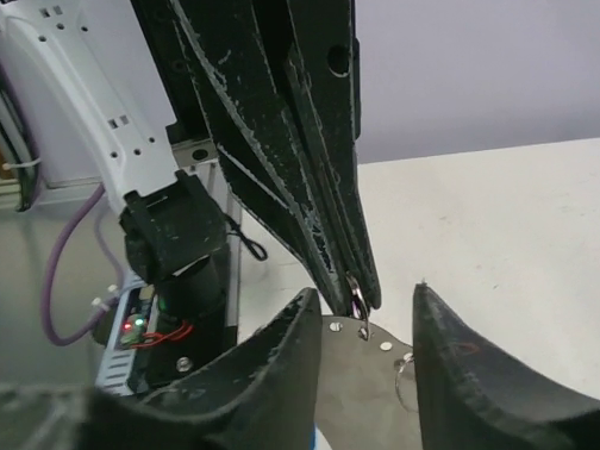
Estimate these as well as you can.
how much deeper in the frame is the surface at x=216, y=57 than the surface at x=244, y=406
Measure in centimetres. I'd say 8.3cm.
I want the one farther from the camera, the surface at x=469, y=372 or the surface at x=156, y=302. My answer is the surface at x=156, y=302.
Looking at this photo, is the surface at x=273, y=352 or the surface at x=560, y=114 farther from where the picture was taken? The surface at x=560, y=114 is deeper.
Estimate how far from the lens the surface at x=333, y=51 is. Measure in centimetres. It's about 16.0cm away.
